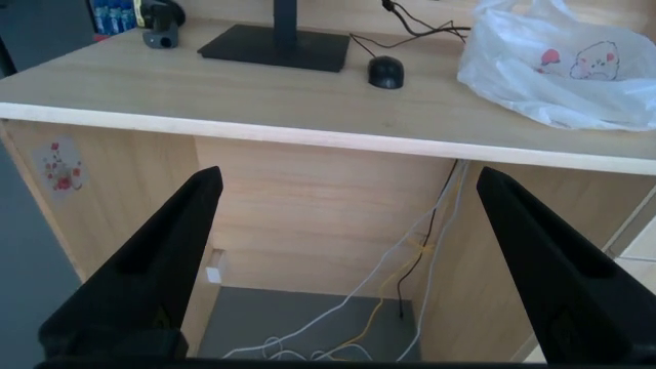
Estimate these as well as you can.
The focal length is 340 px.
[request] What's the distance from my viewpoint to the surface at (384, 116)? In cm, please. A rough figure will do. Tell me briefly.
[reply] Seen from the camera, the surface at (384, 116) lies at a depth of 40 cm.
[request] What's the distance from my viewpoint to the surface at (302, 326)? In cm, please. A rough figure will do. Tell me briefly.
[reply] Seen from the camera, the surface at (302, 326) lies at a depth of 121 cm.
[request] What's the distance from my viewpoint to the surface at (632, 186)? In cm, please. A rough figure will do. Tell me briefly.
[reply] Seen from the camera, the surface at (632, 186) lies at a depth of 44 cm.
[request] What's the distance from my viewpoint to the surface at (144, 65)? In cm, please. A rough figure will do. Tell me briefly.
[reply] Seen from the camera, the surface at (144, 65) lies at a depth of 49 cm.
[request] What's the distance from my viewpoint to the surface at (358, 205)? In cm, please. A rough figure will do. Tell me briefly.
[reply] Seen from the camera, the surface at (358, 205) lies at a depth of 104 cm.
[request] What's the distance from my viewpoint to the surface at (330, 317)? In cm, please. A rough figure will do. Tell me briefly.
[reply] Seen from the camera, the surface at (330, 317) lies at a depth of 123 cm.
